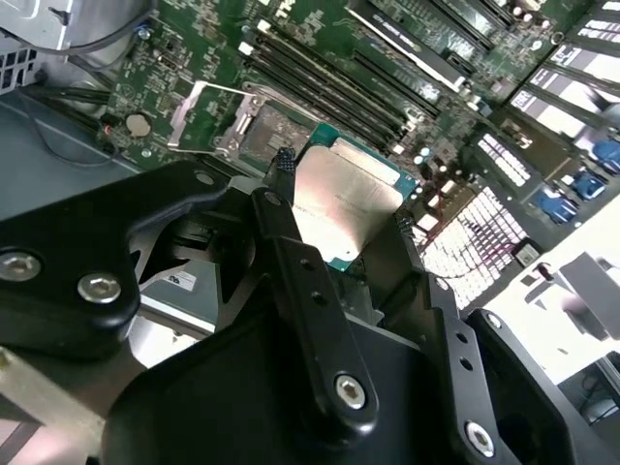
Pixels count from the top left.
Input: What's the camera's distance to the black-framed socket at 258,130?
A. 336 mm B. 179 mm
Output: A. 336 mm
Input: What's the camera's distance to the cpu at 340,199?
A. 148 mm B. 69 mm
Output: A. 148 mm
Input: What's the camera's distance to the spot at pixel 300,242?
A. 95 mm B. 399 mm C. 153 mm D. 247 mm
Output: A. 95 mm
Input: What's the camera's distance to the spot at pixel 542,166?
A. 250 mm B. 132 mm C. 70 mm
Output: A. 250 mm
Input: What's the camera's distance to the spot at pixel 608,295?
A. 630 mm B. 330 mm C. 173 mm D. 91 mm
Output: B. 330 mm
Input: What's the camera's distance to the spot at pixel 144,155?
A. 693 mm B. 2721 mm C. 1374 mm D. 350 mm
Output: D. 350 mm
